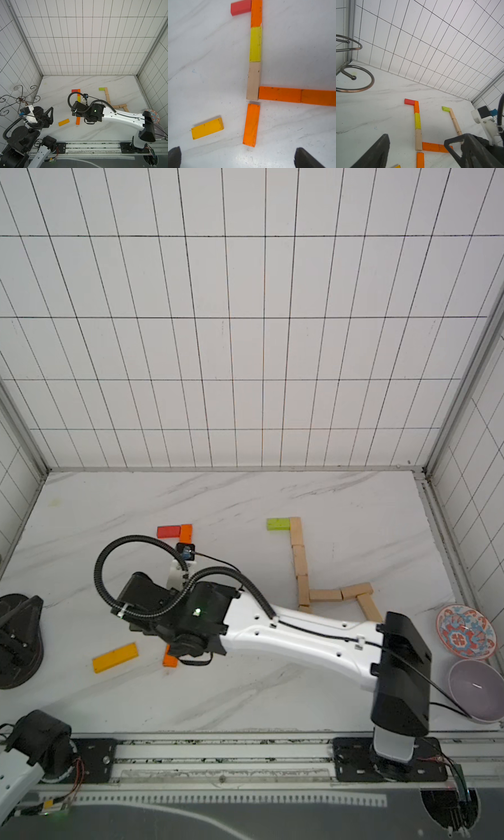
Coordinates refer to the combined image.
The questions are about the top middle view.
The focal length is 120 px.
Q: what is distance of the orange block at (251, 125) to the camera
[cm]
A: approx. 26.9 cm
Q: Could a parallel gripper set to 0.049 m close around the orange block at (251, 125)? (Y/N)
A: Y
